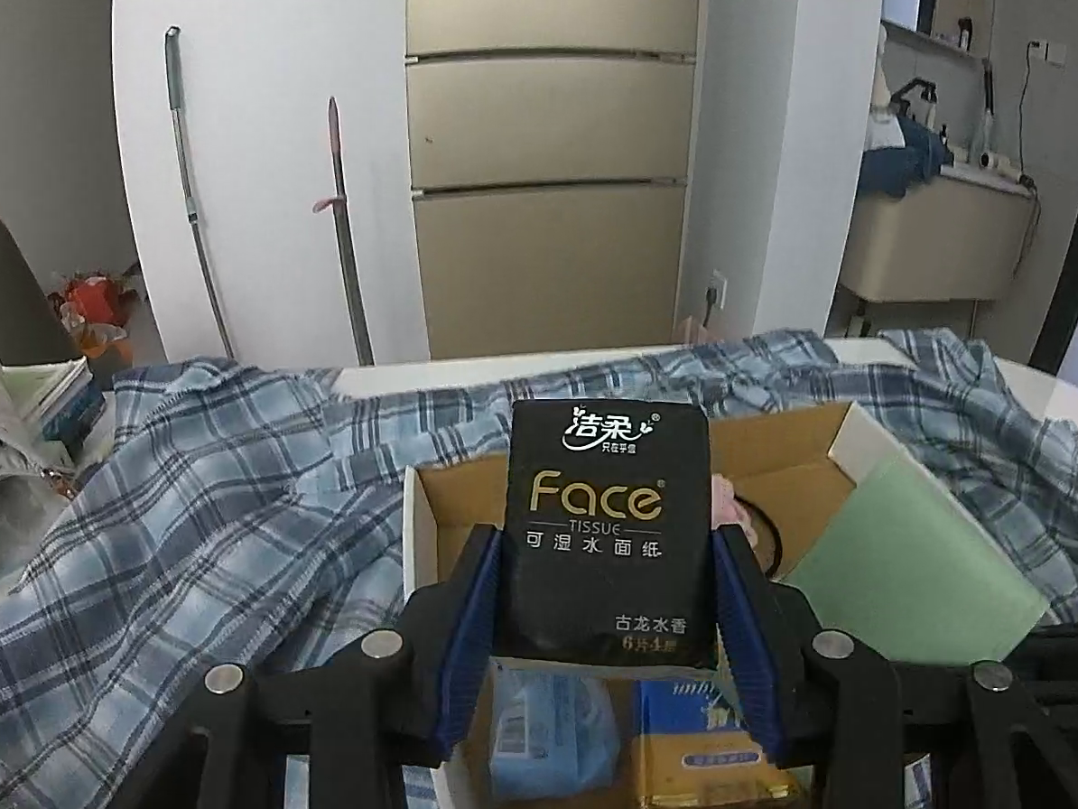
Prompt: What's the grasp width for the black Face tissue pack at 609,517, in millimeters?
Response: 43 millimeters

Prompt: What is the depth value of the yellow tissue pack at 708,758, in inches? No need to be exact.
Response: 6 inches

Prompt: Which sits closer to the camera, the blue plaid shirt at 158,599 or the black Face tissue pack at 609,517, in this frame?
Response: the black Face tissue pack

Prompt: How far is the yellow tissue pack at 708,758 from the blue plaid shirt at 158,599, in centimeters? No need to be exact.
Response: 23 centimeters

